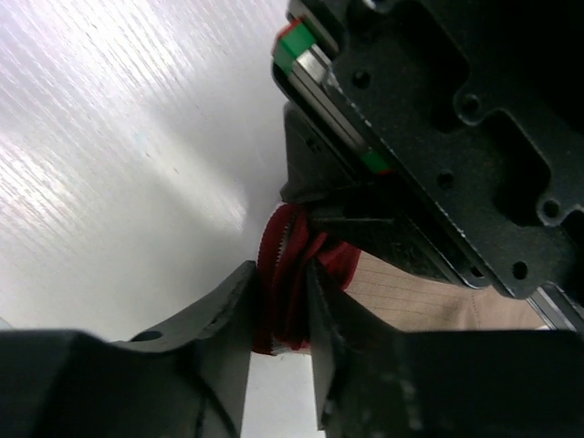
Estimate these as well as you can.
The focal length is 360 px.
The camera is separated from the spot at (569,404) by 3.0 cm.
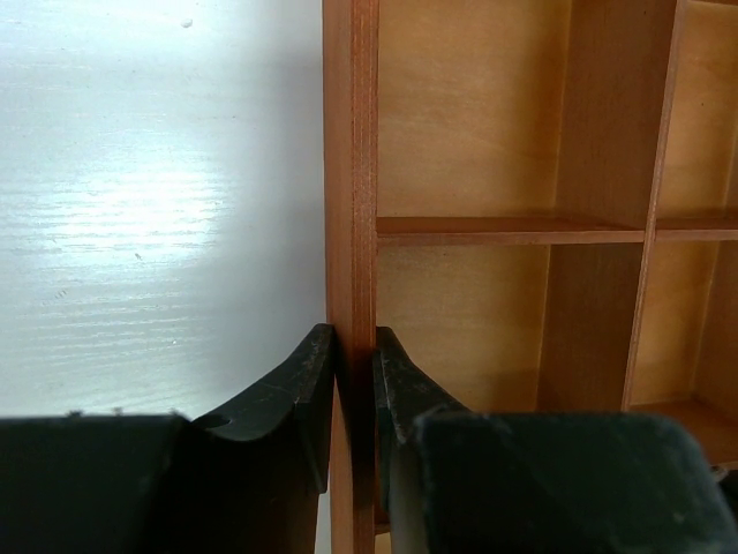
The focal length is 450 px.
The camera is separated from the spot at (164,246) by 13.8 cm.
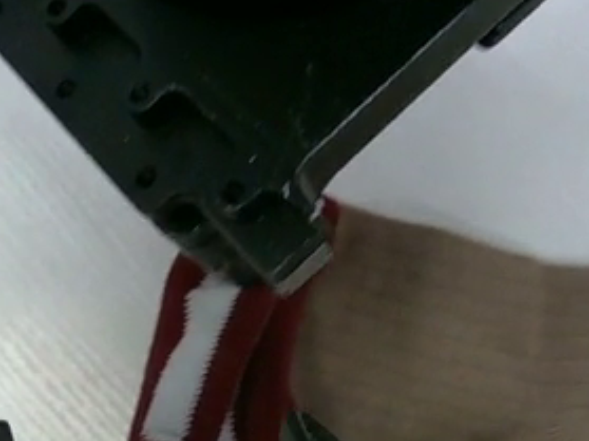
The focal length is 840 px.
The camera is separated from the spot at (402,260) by 21.7 cm.
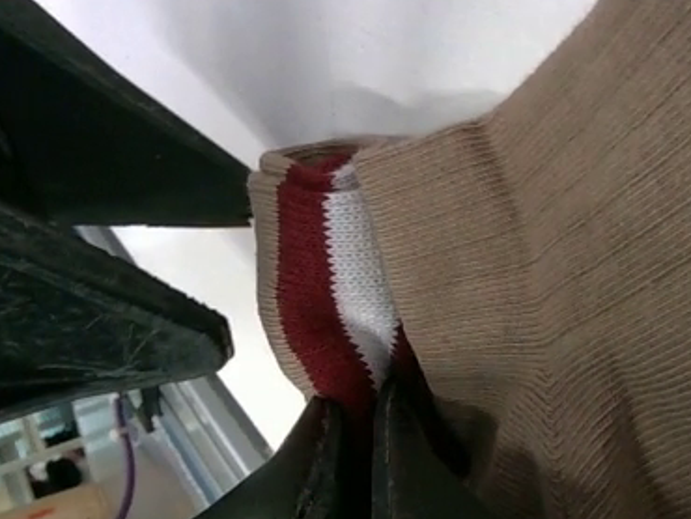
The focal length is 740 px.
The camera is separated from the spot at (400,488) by 8.9 cm.
